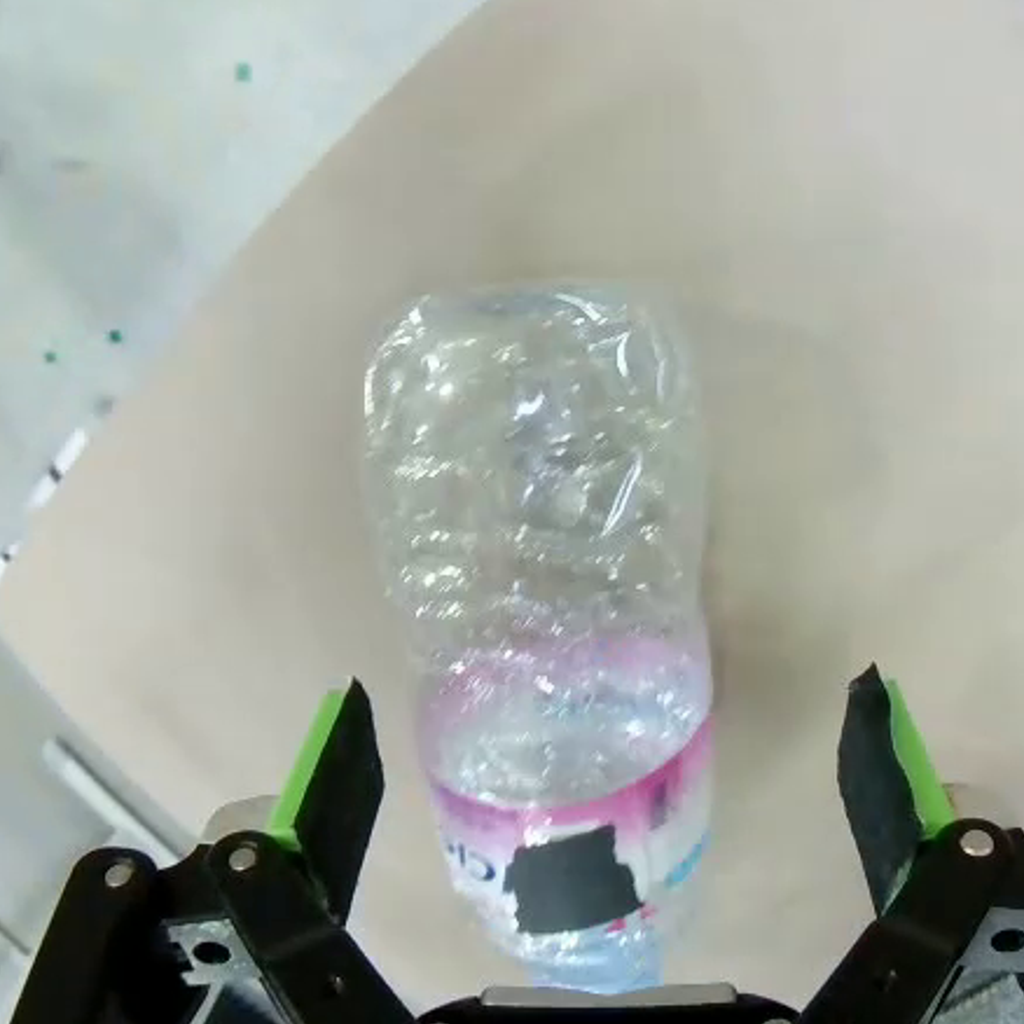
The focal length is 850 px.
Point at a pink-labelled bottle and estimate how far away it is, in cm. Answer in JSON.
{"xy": [548, 634], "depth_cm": 13.0}
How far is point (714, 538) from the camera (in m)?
0.169
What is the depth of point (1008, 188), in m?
0.137
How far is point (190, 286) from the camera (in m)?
1.036
